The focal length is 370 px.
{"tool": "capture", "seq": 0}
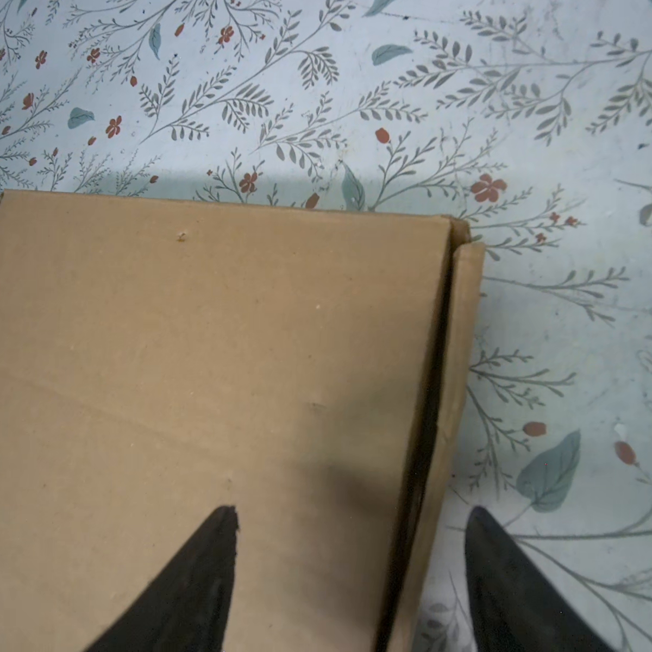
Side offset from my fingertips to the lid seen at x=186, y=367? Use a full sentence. Relative to the jaws, the side-to-side position of the lid seen at x=186, y=367 is 2.5 inches to the left.
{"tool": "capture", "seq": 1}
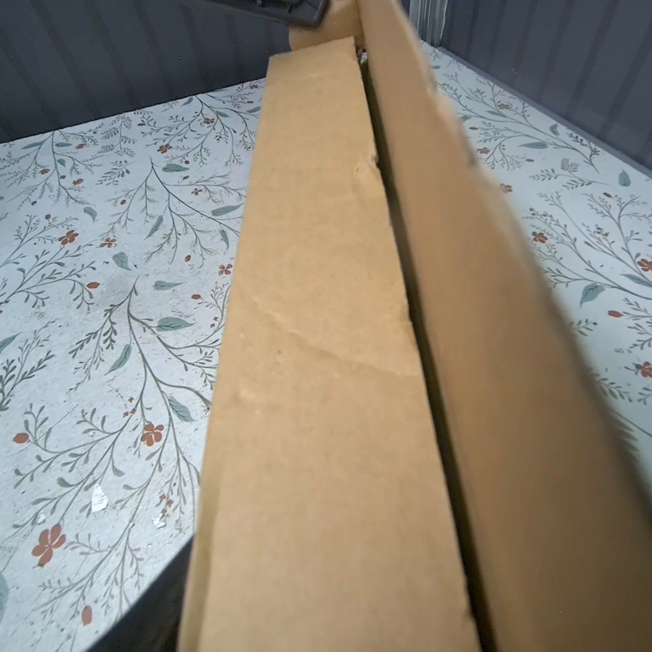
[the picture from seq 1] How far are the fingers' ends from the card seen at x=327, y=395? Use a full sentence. The card seen at x=327, y=395 is located 1.5 inches from the end effector's fingertips.
